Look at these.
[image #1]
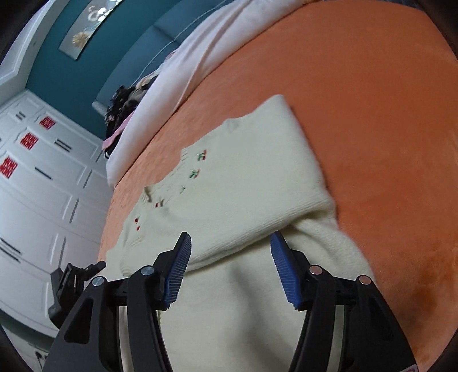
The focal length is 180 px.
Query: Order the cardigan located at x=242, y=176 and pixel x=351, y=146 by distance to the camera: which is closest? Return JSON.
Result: {"estimate": "pixel x=351, y=146"}
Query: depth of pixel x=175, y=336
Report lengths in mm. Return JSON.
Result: {"estimate_mm": 156}
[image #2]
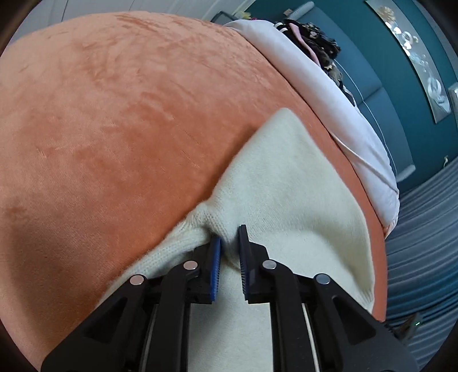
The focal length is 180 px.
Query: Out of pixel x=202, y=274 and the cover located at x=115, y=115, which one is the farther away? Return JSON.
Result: {"estimate": "cover located at x=115, y=115"}
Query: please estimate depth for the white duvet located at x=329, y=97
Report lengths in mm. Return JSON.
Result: {"estimate_mm": 541}
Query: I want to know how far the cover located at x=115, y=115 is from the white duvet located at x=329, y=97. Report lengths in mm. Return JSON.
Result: {"estimate_mm": 709}
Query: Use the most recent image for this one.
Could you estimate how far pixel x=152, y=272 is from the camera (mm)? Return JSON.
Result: {"estimate_mm": 79}
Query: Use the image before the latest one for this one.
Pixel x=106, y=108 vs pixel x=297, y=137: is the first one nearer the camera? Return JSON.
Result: {"estimate": false}
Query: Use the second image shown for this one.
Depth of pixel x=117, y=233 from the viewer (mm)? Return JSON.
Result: {"estimate_mm": 82}
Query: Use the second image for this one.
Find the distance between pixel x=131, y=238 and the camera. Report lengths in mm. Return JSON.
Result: {"estimate_mm": 87}
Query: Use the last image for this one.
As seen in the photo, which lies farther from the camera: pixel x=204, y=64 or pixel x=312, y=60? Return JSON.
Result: {"estimate": "pixel x=312, y=60"}
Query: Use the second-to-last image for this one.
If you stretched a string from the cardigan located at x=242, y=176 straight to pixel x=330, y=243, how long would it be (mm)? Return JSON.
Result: {"estimate_mm": 114}
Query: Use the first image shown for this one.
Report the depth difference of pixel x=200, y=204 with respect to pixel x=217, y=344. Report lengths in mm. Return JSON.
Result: {"estimate_mm": 97}
